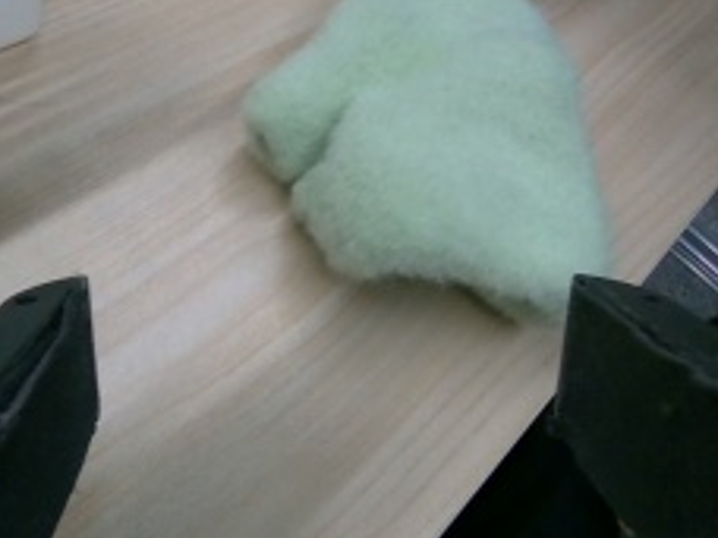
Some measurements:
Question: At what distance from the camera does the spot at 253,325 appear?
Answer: 0.138 meters

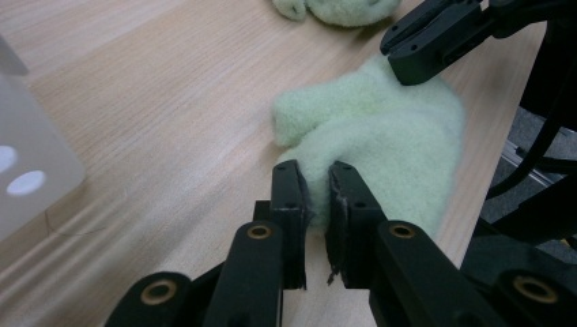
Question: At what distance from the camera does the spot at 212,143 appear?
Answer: 0.128 meters

